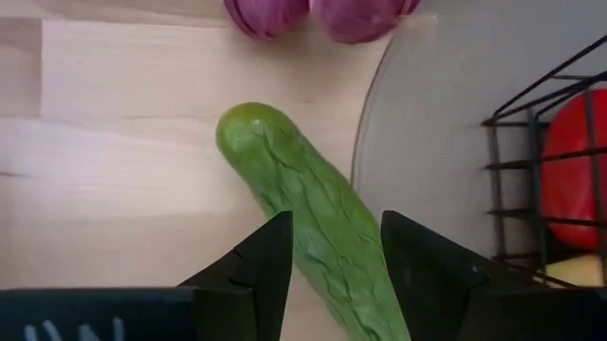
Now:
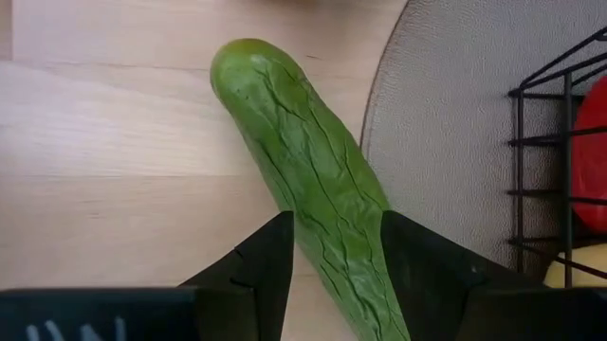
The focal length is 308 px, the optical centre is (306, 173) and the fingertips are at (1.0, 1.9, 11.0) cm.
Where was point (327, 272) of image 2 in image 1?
[333, 304]
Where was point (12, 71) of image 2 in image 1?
[39, 127]
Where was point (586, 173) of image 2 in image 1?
[556, 193]
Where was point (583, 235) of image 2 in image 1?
[559, 250]
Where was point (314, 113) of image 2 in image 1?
[309, 164]
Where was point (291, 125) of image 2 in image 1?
[289, 178]
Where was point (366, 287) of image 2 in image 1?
[370, 316]
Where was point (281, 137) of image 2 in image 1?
[280, 188]
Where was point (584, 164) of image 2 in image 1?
[554, 185]
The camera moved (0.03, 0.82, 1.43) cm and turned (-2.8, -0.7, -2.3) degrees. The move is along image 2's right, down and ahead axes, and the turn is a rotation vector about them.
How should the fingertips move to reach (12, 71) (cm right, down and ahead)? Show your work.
In image 1: (39, 127)
Lens distortion: small
Without the rotation = (39, 127) rotated by (2.8, 0.7, 2.3) degrees = (45, 101)
Parallax in x = 45 - 12 = 33 px
Pixels from centre = 45 - 306 = -261 px
Depth = (focal length * move right - pixels from centre * move ahead) / parallax = (308 * 0.03 - (-261) * 1.43) / 33 = (9.24 - (-373.23)) / 33 = 382.47 / 33 = 11.6 cm
Right of the camera = (x - centre x) * depth / focal length = (12 - 306) * 11.6 / 308 = -11.1 cm
Down from the camera = (y - centre y) * depth / focal length = (71 - 173) * 11.6 / 308 = -3.8 cm
From the fingertips = (right, down, depth) - fingertips = (-11.1, -3.8, 11.6) - (1.0, 1.9, 11.0) = (-12.1, -5.7, 0.6) cm
Between the fingers? no
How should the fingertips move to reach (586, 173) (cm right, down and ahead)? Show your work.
In image 1: (556, 193)
Lens distortion: small
Without the rotation = (556, 193) rotated by (2.8, 0.7, 2.3) degrees = (561, 188)
Parallax in x = 561 - 586 = -25 px
Pixels from centre = 561 - 306 = 255 px
Depth = (focal length * move right - pixels from centre * move ahead) / parallax = (308 * 0.03 - 255 * 1.43) / (-25) = (9.24 - 364.65) / (-25) = -355.41 / (-25) = 14.2 cm
Right of the camera ~ 13.1 cm
Down from the camera ~ 0.0 cm
From the fingertips = (right, down, depth) - fingertips = (13.1, 0.0, 14.2) - (1.0, 1.9, 11.0) = (12.1, -1.9, 3.2) cm
Between the fingers? no
